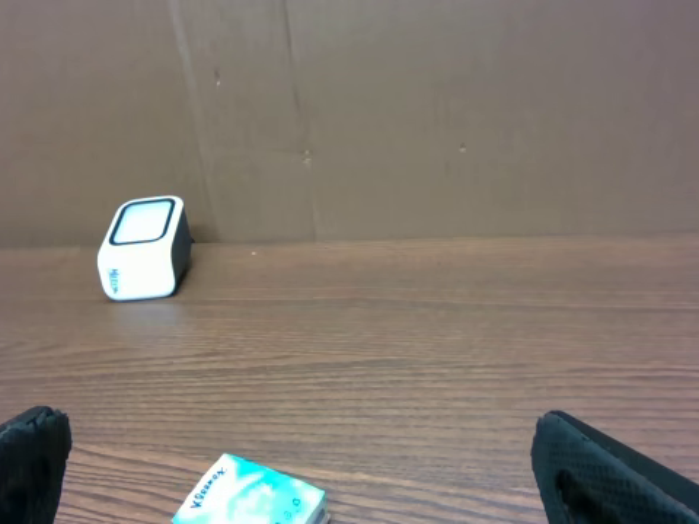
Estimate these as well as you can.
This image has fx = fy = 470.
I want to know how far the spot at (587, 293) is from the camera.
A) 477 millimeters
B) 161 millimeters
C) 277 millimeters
A)

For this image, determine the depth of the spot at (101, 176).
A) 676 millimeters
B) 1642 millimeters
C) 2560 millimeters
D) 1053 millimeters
A)

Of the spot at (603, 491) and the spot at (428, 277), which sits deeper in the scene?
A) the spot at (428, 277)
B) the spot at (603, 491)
A)

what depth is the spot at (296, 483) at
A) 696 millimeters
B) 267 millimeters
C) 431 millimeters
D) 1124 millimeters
B)

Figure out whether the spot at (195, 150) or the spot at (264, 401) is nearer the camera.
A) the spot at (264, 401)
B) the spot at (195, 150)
A)

